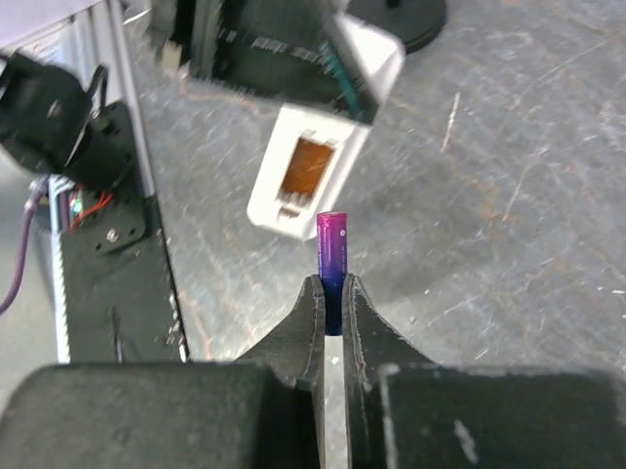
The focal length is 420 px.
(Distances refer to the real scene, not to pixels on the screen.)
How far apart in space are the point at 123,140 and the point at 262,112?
168 mm

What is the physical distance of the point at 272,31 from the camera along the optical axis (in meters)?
0.185

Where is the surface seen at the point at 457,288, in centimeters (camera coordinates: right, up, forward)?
(12.2, -4.6, 34.9)

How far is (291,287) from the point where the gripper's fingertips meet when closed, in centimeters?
24.5

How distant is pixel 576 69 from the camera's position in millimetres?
392

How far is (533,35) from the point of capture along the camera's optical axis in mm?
419

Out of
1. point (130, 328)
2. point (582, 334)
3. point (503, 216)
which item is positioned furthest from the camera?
point (130, 328)

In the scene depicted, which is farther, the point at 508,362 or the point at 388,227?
the point at 388,227

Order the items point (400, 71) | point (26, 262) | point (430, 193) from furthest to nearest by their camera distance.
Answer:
point (26, 262)
point (400, 71)
point (430, 193)

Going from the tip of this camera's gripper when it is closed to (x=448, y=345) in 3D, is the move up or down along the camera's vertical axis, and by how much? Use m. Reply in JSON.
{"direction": "down", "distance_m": 0.072}

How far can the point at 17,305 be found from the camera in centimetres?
46.5

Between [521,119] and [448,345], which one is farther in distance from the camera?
[521,119]

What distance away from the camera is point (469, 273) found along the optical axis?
1.151 ft

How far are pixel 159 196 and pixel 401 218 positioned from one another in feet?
0.865

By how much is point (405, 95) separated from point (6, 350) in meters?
0.486

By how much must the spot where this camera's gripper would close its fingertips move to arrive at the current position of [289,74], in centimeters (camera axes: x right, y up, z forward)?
(-1.9, 9.1, 4.6)

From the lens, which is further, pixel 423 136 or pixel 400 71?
pixel 400 71

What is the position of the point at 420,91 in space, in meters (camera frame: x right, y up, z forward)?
(0.112, 0.149, 0.431)

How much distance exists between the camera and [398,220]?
38.6 centimetres

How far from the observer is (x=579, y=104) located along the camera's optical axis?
37.9cm

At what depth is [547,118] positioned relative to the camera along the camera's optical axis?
382 mm

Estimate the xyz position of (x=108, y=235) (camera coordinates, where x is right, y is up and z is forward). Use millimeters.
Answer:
(-214, -2, 457)

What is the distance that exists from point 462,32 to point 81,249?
18.55 inches

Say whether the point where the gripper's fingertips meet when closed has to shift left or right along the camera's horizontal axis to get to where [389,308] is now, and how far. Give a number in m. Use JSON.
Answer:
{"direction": "right", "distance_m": 0.058}

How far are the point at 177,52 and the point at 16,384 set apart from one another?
0.411 meters

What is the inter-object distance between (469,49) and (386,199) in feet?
0.629

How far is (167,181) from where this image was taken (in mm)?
477
